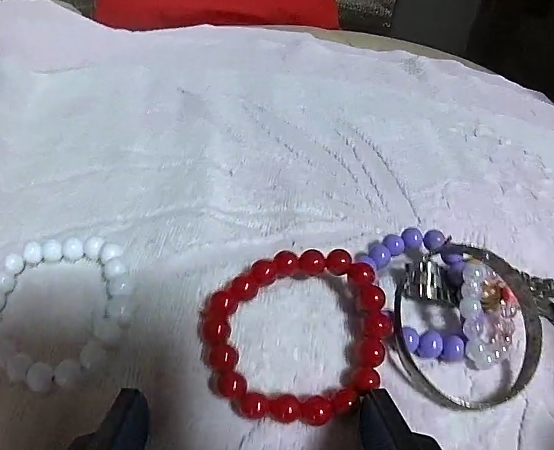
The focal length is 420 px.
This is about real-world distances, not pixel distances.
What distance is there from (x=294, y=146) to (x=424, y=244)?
0.100m

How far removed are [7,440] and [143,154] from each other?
0.161 meters

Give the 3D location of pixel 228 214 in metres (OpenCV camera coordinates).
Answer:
(-0.021, -0.005, 0.182)

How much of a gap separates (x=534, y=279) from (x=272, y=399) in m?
0.145

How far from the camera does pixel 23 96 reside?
0.291 m

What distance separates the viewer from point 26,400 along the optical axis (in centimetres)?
10.7

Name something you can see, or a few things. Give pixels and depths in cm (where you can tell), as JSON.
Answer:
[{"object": "white bead bracelet", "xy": [61, 310]}, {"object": "red bead bracelet", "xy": [296, 334]}, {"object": "pale pink towel", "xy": [184, 130], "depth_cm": 24.0}]

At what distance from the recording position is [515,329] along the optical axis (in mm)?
153

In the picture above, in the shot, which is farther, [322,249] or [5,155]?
[5,155]

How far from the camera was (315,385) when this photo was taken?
12.3 cm

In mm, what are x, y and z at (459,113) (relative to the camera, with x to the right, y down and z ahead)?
(151, -97, 314)

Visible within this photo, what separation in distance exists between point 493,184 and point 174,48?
12.20 inches

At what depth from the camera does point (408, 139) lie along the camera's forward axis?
260 mm

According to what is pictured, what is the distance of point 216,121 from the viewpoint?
252 millimetres

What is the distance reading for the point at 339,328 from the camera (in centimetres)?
14.0

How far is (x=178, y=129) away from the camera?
241mm

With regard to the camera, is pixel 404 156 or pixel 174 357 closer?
pixel 174 357

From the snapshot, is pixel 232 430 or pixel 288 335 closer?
pixel 232 430
